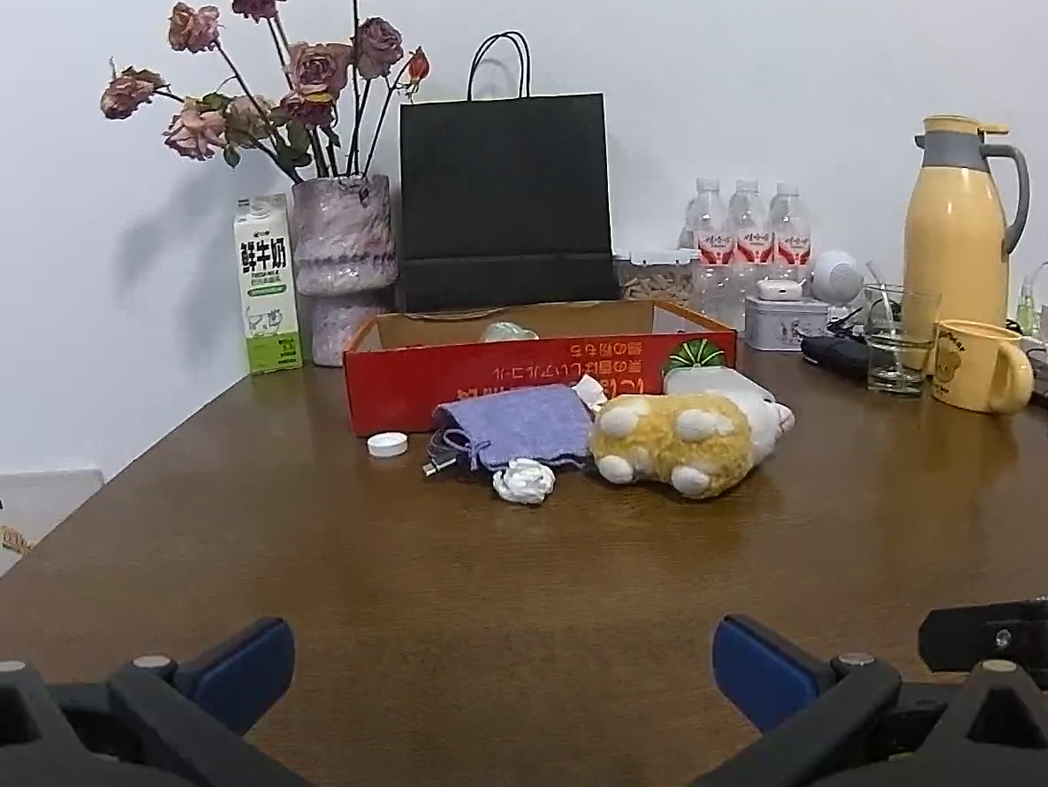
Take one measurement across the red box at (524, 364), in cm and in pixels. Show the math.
Physical size ≈ 32.4 cm
Opposite edges: (345, 376), (735, 350)
Apparent size = √((735 - 345)² + (376 - 350)²) = 391 px
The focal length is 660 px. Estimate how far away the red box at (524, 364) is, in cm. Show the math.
Distance = focal length × physical size / apparent size = 660 × 32.4 / 391 = 54.7 cm
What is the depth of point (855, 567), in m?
0.301
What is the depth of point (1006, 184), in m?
0.812
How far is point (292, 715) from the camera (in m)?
0.230
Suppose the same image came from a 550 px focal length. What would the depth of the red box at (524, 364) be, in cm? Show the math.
Distance = focal length × physical size / apparent size = 550 × 32.4 / 391 = 45.6 cm
